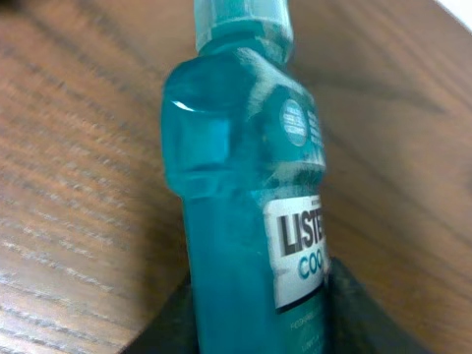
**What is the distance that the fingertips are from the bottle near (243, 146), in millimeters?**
I estimate 49mm.

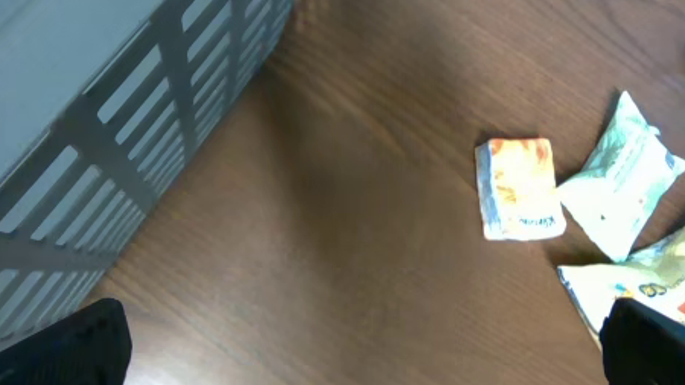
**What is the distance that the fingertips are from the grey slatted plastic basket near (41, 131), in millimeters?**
I estimate 66mm.

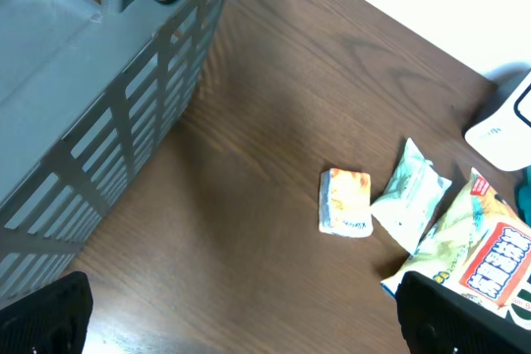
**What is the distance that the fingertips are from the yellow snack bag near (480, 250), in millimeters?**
I estimate 365mm.

